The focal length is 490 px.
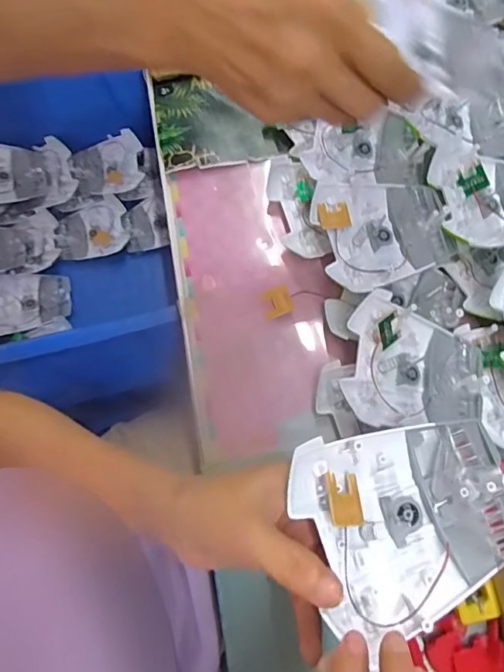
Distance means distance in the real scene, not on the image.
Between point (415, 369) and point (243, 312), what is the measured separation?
0.152 m

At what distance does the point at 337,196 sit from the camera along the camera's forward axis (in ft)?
1.264

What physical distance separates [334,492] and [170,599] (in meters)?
0.264

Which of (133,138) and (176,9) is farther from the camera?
(133,138)

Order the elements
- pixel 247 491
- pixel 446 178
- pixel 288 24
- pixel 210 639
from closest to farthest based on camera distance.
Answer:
1. pixel 288 24
2. pixel 247 491
3. pixel 446 178
4. pixel 210 639

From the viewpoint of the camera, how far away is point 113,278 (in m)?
0.794

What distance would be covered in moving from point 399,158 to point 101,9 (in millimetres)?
257

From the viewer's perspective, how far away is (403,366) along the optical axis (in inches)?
13.74

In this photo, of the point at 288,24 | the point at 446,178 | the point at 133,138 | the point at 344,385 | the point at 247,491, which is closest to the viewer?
the point at 288,24

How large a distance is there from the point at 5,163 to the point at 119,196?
0.163 m

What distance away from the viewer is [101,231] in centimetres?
79.3

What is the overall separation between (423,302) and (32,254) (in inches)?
24.17

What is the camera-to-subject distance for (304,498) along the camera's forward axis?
0.821 feet

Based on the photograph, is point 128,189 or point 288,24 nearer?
point 288,24

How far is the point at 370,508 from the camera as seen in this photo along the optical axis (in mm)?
254

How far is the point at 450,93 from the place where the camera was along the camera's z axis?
0.285m

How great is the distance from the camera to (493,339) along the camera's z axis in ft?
1.190

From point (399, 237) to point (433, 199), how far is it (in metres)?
0.045

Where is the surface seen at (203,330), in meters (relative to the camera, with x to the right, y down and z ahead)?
(-0.035, -0.007, 0.424)

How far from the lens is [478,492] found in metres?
0.240

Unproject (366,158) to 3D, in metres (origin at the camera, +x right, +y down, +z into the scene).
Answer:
(0.104, -0.157, 0.406)

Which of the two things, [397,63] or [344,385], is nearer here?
[397,63]

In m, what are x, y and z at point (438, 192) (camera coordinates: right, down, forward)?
(0.161, -0.123, 0.382)
